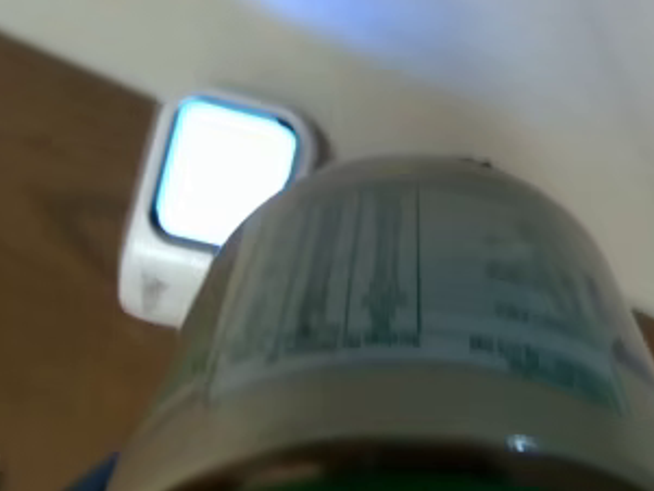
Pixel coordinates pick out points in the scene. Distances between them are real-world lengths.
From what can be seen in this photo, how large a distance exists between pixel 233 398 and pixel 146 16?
1.405 ft

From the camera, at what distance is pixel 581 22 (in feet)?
1.145

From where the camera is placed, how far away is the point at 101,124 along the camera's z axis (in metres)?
0.494

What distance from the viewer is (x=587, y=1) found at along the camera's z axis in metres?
0.338

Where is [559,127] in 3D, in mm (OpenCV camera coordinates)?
(139, -70, 408)

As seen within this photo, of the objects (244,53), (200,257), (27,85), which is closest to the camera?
(200,257)

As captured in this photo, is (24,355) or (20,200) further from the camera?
(20,200)

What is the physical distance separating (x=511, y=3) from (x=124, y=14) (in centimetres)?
24.5

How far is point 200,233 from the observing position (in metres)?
0.397

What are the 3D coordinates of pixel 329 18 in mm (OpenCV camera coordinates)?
(2, -130, 405)

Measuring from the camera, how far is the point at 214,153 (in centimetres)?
40.7

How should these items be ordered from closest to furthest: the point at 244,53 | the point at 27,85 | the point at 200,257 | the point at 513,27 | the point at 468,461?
the point at 468,461, the point at 513,27, the point at 200,257, the point at 244,53, the point at 27,85

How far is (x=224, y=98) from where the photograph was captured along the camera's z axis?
1.379 ft

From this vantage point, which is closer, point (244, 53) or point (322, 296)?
point (322, 296)

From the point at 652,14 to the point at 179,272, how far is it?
278 millimetres

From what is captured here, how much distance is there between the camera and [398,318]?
2.82 inches

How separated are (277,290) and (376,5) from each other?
1.102ft

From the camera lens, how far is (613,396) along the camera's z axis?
70 mm

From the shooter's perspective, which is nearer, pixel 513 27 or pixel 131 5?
pixel 513 27

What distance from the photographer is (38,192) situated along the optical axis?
46.1 centimetres

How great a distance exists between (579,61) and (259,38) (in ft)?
0.624

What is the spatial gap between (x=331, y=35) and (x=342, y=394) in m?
0.375

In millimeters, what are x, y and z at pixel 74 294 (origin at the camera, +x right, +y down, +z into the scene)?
(-149, 29, 436)
